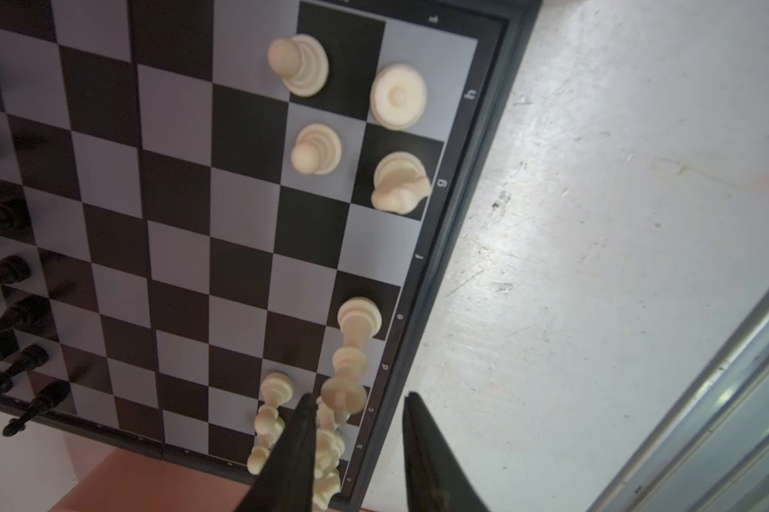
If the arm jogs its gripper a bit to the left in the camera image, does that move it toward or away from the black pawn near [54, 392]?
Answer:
Toward
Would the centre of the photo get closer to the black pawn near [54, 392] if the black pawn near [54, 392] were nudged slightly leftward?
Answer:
No
